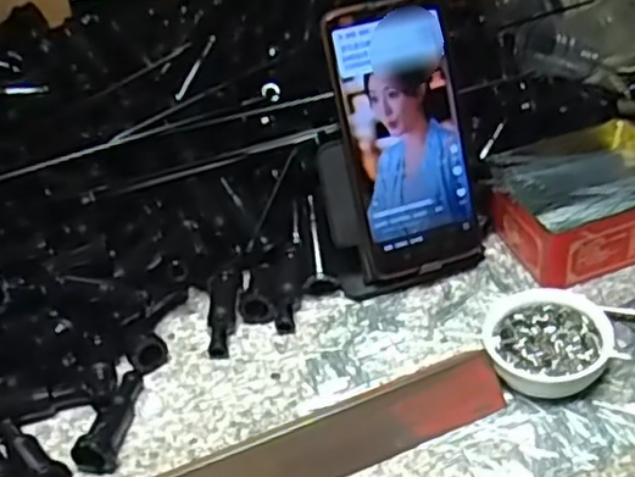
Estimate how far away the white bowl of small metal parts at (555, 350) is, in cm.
46.7
